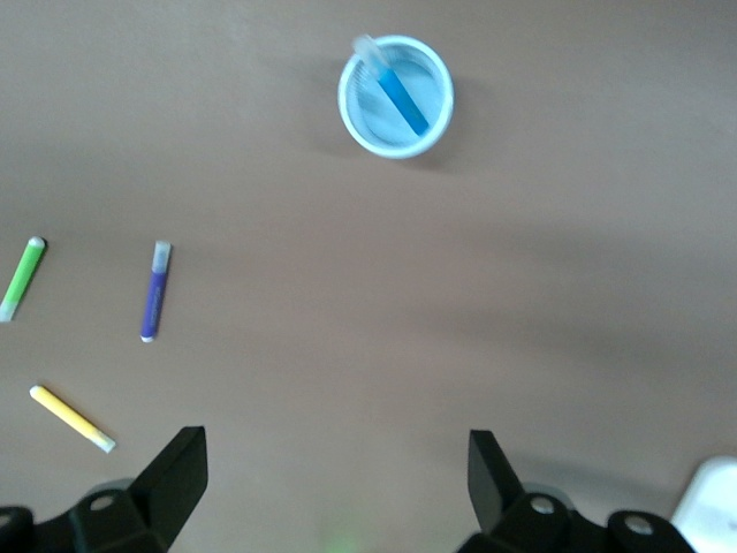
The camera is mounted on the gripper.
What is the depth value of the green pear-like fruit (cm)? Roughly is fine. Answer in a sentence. This image doesn't seem to have a green pear-like fruit in it.
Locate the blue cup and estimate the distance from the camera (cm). column 357, row 127, 39 centimetres
